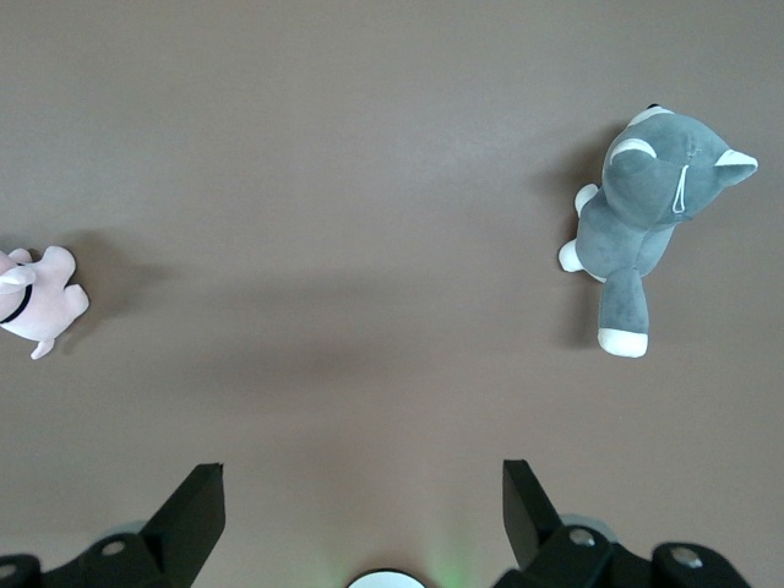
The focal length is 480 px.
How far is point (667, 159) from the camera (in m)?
0.45
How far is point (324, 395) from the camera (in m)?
0.66
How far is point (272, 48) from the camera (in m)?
0.58
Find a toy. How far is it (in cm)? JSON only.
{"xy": [39, 306], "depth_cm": 57.2}
